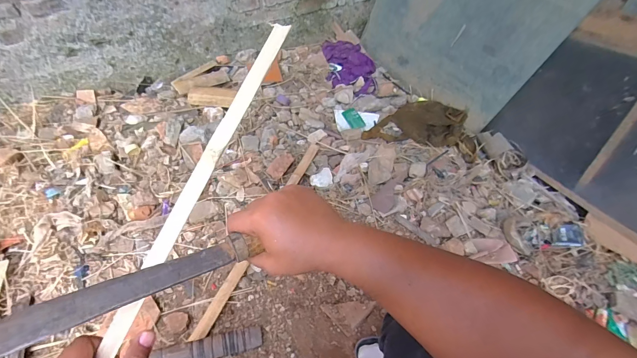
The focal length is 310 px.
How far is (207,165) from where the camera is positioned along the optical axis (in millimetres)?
345

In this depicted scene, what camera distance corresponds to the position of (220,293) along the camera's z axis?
76.3 cm

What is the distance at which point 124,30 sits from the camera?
109.3 centimetres

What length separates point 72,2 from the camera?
98.4cm

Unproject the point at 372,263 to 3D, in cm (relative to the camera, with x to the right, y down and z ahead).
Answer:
(5.0, 7.9, 29.3)

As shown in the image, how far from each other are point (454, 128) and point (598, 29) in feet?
1.42

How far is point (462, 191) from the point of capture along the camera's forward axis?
3.033 feet

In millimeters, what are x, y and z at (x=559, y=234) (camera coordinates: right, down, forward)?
(644, 148, 833)

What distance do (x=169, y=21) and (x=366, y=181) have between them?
2.971 ft

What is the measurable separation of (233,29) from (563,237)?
4.292 feet

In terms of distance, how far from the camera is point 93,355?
29.1 centimetres

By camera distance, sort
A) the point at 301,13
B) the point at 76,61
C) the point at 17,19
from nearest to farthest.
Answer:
the point at 17,19, the point at 76,61, the point at 301,13

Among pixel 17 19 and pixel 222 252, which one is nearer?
pixel 222 252

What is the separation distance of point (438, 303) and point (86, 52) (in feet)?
4.42

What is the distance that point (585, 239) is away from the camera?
81.1 centimetres

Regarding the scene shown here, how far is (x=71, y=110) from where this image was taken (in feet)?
3.59

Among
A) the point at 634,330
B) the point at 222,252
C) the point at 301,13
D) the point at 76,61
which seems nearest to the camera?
the point at 222,252

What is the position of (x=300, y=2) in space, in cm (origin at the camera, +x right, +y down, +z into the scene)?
(-7.4, -72.3, 128.0)

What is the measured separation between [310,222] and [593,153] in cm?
90.7

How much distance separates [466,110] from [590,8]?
0.40m

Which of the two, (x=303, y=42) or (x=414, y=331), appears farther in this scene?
(x=303, y=42)

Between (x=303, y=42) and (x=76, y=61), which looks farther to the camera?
(x=303, y=42)

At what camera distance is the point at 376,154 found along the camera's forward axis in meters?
1.04
